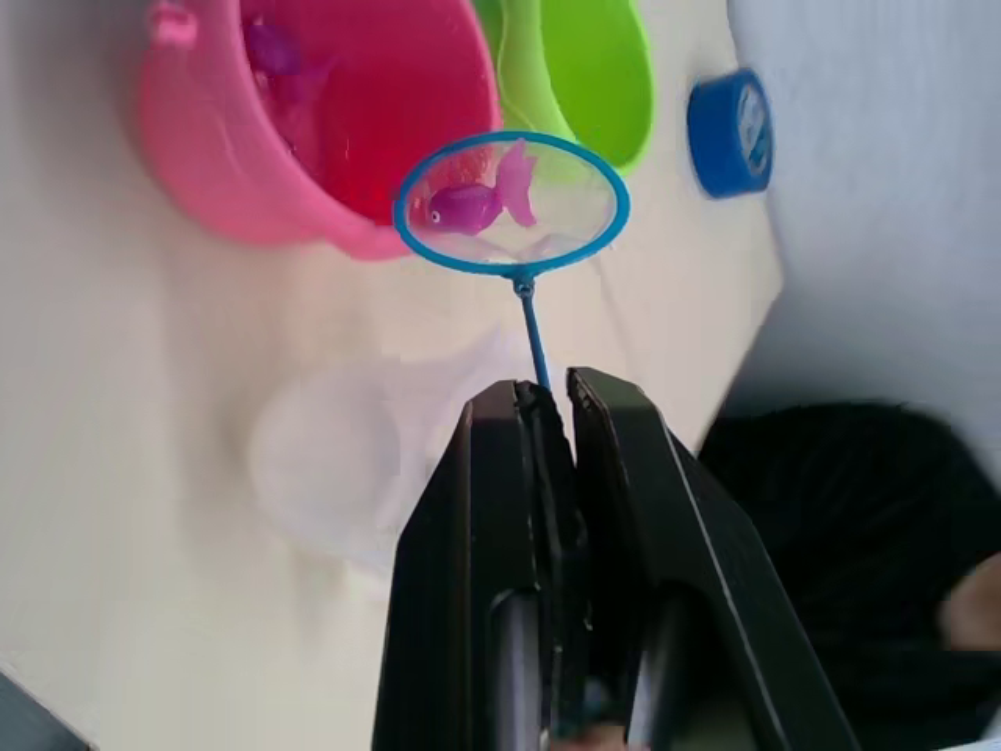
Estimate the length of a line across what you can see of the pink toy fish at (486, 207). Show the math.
Physical size ≈ 3.2 cm
Endpoints: (449, 231), (531, 179)
Apparent size = √((531 − 449)² + (231 − 179)²) = 97 px
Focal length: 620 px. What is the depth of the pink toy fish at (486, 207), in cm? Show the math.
Distance from the camera = focal length × physical size ÷ apparent size = 620 × 3.2 ÷ 97 = 20.5 cm
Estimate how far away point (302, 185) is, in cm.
17.2
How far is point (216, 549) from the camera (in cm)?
22.7
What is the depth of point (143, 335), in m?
0.217
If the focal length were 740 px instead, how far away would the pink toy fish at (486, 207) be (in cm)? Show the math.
Distance from the camera = focal length × physical size ÷ apparent size = 740 × 3.2 ÷ 97 = 24.4 cm
